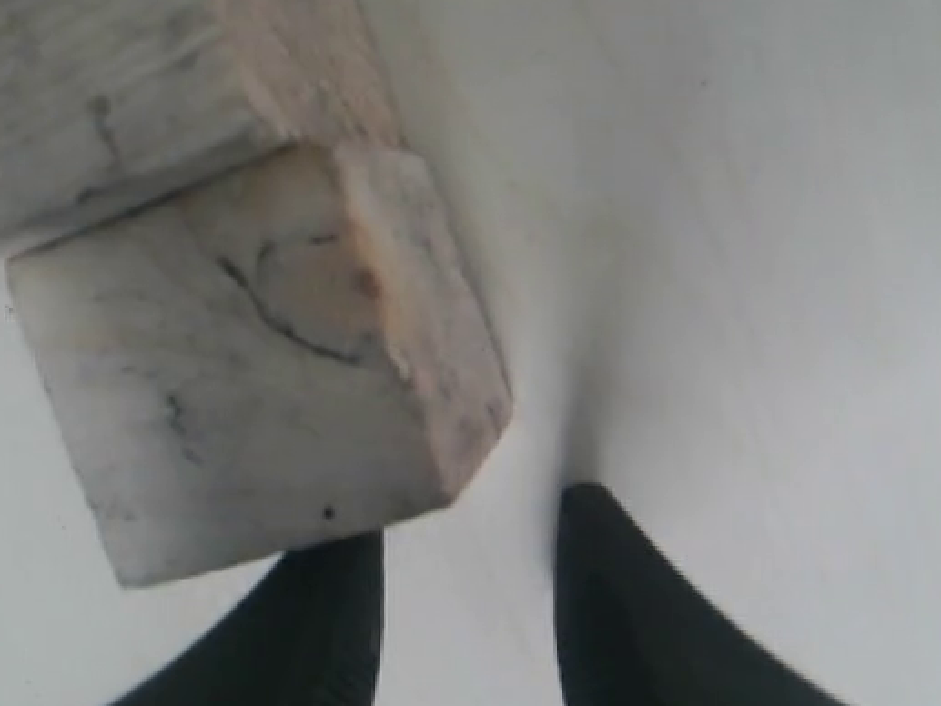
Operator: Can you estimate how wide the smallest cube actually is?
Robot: About 36 millimetres.
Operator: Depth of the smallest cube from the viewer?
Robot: About 86 millimetres.
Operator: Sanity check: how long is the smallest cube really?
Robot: About 53 millimetres.
